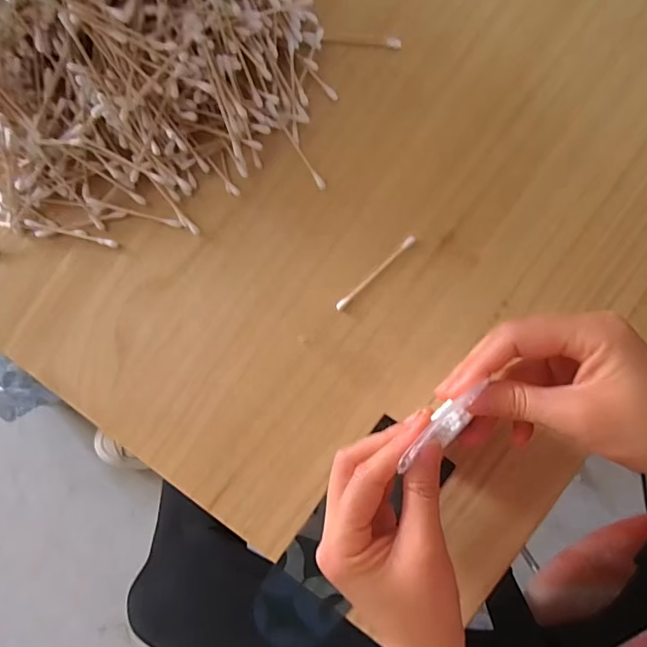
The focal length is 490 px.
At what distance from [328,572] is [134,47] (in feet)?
1.110

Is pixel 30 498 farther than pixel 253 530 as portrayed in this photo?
Yes

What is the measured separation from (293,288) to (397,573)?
0.197 meters

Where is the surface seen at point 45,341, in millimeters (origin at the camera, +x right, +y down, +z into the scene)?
(-205, 15, 380)

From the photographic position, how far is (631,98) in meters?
0.317

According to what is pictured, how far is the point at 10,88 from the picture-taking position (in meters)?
0.366

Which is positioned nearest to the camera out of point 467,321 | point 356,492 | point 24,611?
point 356,492

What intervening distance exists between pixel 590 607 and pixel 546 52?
0.412 metres

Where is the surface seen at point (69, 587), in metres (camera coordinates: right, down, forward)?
(-0.458, 0.485, 0.889)

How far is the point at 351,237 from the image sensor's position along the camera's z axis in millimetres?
344

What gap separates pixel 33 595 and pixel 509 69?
1.102m

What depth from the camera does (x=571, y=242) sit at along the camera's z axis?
31.8 centimetres

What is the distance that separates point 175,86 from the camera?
0.339m

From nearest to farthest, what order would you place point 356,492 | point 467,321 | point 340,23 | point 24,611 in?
1. point 356,492
2. point 467,321
3. point 340,23
4. point 24,611

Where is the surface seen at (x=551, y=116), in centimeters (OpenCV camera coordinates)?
(15.5, -13.7, 32.7)

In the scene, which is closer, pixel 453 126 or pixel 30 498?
pixel 453 126

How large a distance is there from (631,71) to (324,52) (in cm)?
20.6

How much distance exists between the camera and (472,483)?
0.315 meters

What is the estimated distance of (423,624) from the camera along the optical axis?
0.742ft

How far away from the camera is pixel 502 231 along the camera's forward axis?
1.069 feet

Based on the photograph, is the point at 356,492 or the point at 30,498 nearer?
the point at 356,492

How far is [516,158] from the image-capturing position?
0.329 metres

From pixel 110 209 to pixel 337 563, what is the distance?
0.294m
